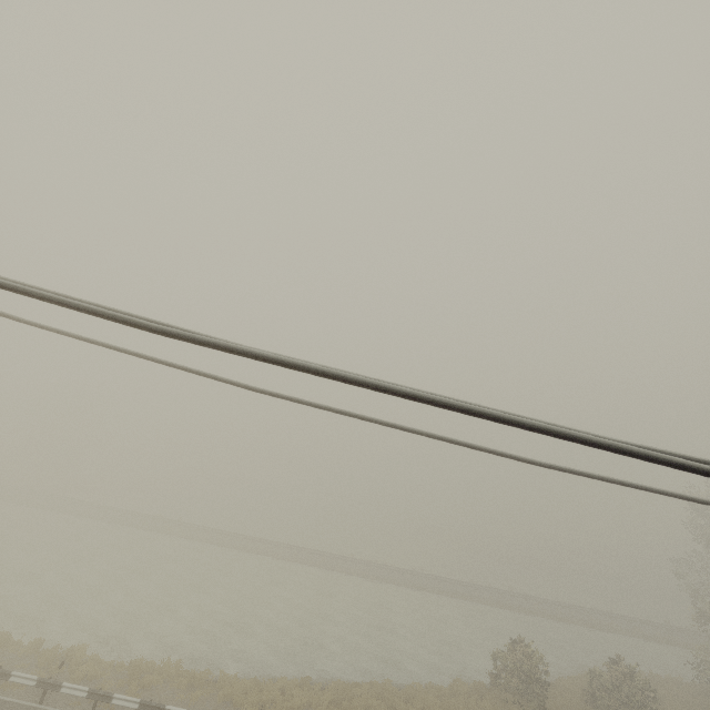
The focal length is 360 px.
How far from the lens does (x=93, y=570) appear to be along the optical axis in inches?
1123

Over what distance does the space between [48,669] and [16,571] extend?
1504 cm

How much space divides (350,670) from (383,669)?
2293 mm

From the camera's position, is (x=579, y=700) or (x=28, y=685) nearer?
(x=28, y=685)

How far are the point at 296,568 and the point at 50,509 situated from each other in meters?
30.6

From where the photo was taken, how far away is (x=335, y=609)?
97.9 feet

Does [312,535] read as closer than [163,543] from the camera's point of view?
No

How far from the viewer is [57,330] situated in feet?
18.3

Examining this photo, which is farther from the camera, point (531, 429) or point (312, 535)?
point (312, 535)

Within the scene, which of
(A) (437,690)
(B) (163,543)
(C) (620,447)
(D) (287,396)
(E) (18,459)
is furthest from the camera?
(E) (18,459)

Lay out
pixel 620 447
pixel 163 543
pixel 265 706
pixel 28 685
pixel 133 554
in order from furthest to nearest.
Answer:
pixel 163 543 > pixel 133 554 > pixel 265 706 > pixel 28 685 > pixel 620 447

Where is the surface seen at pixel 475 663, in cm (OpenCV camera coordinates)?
(837, 2147, 2467)

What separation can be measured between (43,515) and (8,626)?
1139 inches
